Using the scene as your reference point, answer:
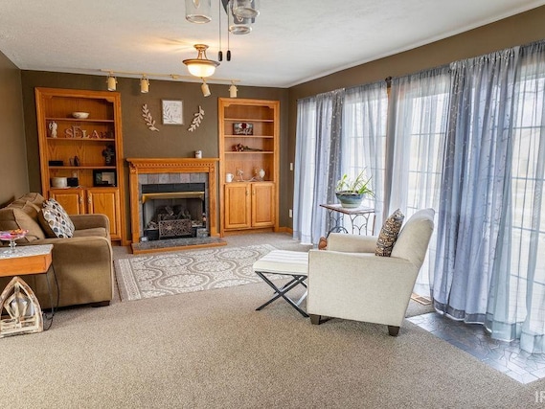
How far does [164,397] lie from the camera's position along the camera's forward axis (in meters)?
2.31

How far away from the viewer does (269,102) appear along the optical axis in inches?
265

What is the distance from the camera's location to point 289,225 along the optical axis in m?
6.99

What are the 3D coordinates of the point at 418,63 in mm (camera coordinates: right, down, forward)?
(1445, -1397, 3926)

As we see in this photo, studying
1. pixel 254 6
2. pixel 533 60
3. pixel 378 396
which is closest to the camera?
pixel 254 6

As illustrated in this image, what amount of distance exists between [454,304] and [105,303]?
123 inches

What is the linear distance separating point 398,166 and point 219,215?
3.37m

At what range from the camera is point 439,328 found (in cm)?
323

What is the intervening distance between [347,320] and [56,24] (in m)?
3.51

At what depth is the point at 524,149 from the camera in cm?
289

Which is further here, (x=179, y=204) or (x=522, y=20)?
(x=179, y=204)

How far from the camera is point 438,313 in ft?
11.6

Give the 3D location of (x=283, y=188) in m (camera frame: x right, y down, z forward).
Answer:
(0.21, -0.29, 7.01)

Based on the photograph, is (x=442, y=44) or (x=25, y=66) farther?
(x=25, y=66)

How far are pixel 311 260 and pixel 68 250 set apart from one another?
2146mm

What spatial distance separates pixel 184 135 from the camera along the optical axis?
20.7 feet

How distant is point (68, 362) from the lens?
2.71 m

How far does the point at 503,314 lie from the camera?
303 cm

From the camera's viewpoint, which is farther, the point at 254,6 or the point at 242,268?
the point at 242,268

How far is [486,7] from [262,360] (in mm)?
3002

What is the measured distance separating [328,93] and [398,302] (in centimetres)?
328

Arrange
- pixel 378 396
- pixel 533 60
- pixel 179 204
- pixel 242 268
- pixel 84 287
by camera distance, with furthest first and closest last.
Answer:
pixel 179 204, pixel 242 268, pixel 84 287, pixel 533 60, pixel 378 396

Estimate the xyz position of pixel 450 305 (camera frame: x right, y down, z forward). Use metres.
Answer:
(1.54, 0.87, 3.42)
